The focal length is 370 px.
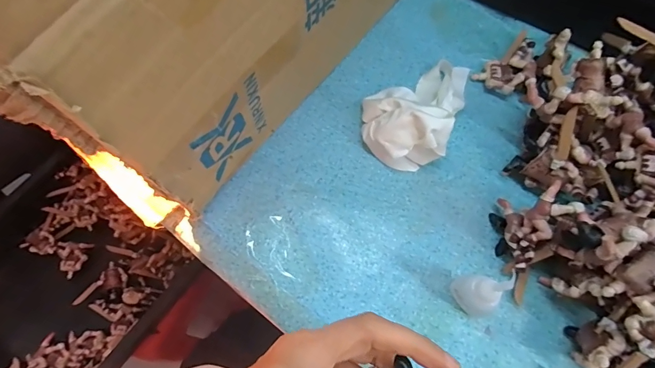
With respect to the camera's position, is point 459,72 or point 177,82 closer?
point 177,82

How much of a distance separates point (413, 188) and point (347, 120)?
9.6cm

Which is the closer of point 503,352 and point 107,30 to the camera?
point 107,30

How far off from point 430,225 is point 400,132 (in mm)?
92

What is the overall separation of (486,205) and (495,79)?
0.431 feet

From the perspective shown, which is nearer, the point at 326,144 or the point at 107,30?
the point at 107,30

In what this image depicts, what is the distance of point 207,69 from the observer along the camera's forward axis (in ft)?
0.719

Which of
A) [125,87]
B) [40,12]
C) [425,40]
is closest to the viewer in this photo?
[40,12]

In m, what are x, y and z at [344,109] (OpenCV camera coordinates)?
(0.017, -0.077, 0.385)

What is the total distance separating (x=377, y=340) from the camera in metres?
0.182

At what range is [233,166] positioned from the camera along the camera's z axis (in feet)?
1.120

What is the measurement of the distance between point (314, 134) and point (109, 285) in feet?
1.527

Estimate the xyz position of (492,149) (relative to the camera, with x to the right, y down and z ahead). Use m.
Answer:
(0.164, -0.035, 0.371)

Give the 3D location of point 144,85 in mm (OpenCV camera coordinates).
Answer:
(-90, -48, 183)

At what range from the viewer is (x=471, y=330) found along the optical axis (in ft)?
1.046

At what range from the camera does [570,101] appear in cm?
28.9

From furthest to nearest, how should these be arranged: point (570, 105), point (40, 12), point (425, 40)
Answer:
point (425, 40)
point (570, 105)
point (40, 12)

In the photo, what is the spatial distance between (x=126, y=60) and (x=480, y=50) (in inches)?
14.30

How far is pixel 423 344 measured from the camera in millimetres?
183

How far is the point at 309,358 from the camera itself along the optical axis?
179 mm

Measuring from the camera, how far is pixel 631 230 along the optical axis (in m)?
0.244

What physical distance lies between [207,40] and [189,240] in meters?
0.201

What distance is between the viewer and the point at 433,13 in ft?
1.396
